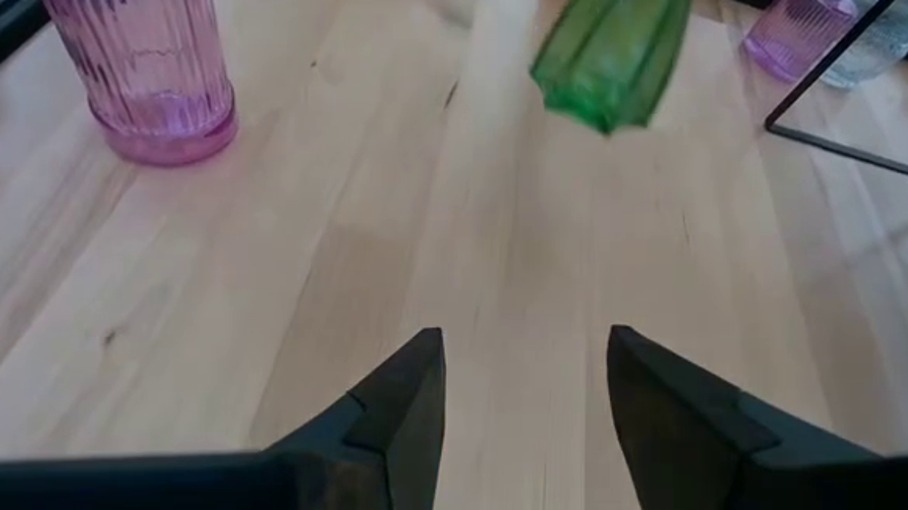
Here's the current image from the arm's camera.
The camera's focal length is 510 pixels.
The lateral offset of the green vase at (606, 60) from the gripper fingertips is 0.048 metres right.
The lateral offset of the pink ribbed vase at (138, 33) from the gripper fingertips is 0.145 metres left.
Projected onto the approach axis, the distance from the fingertips to the pink ribbed vase at (138, 33) comes to 0.126 metres.
The green vase at (606, 60) lies ahead of the gripper tips, along the gripper axis, by 0.145 metres.
In the gripper's frame, the pink ribbed vase at (138, 33)'s up/down displacement from the approach line is 0.074 metres up.
